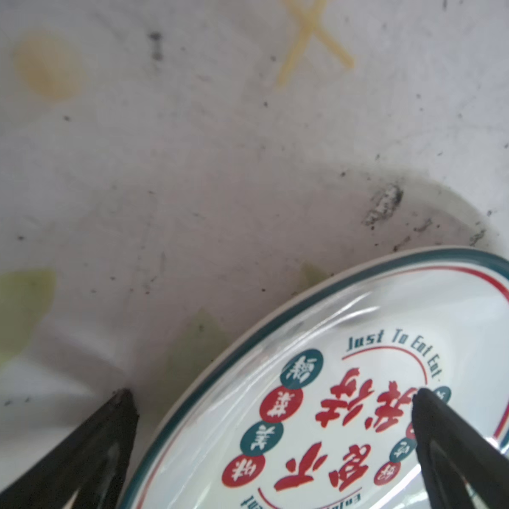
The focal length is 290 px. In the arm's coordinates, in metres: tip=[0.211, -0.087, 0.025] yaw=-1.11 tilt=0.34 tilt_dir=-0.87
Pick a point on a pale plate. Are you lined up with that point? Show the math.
Pale plate: at (287, 430)
Going straight down, the gripper lands at: (269, 384)
Error right in the picture ≈ 0.009 m
Error up in the picture ≈ -0.031 m
Picture right, in the arm's axes = (cos(yaw), sin(yaw)) = (cos(-1.11), sin(-1.11)) = (0.445, -0.896)
Picture up, in the arm's axes = (-sin(yaw), cos(yaw)) = (0.896, 0.445)
Move = error right · picture right + error up · picture up = 0.009 · (0.445, -0.896) + (-0.031) · (0.896, 0.445) = (-0.024, -0.022) m
New position = tip + move = (0.211, -0.087) + (-0.024, -0.022) = (0.187, -0.109) m
Distance to move = √((-0.024)² + (-0.022)²) = 0.033 m
Lined up (within 0.02 m)? 0.033 ≥ 0.02, so no
